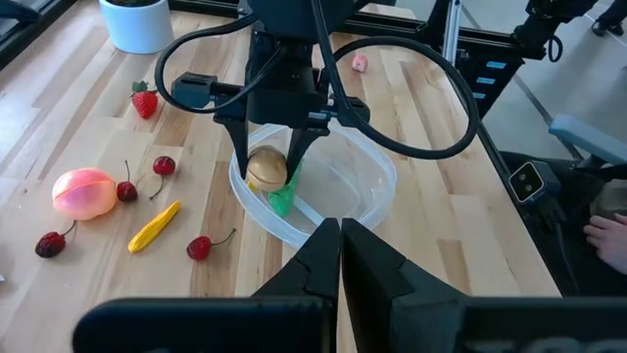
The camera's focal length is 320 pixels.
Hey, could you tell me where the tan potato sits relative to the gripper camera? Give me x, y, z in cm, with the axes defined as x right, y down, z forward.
(-4.8, -0.9, 31.4)
